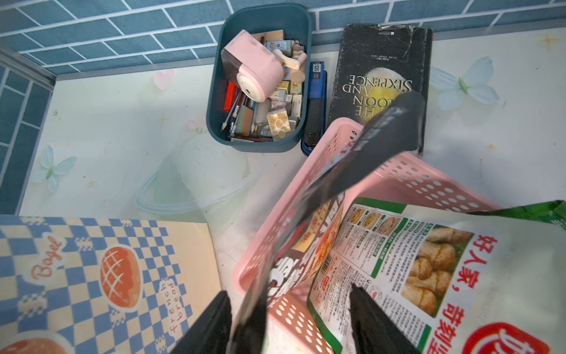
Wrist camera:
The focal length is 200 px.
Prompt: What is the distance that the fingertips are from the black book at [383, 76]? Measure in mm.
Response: About 368 millimetres straight-line.

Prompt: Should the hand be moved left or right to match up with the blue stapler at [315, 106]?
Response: Right for the blue stapler at [315, 106].

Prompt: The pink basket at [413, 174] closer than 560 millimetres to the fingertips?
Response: Yes

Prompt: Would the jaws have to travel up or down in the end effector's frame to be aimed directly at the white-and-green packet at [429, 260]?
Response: It's down.

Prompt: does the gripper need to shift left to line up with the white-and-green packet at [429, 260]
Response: No

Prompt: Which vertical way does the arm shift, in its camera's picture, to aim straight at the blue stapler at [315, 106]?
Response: Up, toward the blue stapler at [315, 106].

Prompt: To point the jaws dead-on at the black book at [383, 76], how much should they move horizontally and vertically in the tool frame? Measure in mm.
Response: In the gripper frame, pointing the fingers straight at the black book at [383, 76] calls for a shift of 163 millimetres right and 89 millimetres up.

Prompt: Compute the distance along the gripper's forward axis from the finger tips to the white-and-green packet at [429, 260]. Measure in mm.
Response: Roughly 64 millimetres.

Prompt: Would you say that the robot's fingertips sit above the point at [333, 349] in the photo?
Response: Yes.

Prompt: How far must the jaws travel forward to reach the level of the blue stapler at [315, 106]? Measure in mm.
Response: Looks like 274 millimetres.

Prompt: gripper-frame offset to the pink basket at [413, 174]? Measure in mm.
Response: It's 169 millimetres right, 21 millimetres down and 182 millimetres forward in the gripper's frame.

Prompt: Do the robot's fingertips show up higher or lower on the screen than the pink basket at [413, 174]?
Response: The robot's fingertips are lower in the 2D image.

